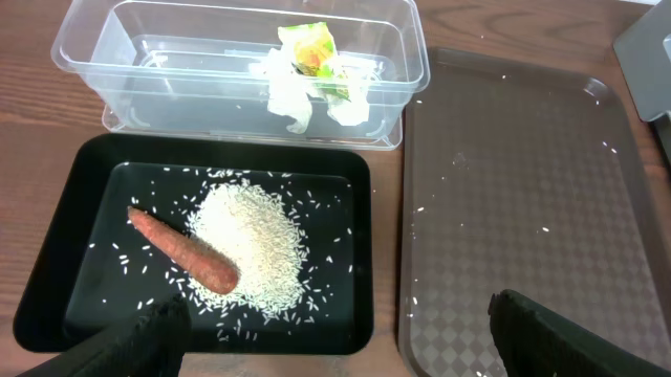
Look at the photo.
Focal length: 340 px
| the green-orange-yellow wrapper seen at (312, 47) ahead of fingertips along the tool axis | 33.9 cm |
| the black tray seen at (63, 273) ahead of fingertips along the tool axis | 15.6 cm |
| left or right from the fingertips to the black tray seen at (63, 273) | left |
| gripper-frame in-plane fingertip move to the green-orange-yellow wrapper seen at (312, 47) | 2.8 cm left; 4.7 cm up |
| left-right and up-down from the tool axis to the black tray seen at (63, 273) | 23.5 cm left; 12.1 cm down |
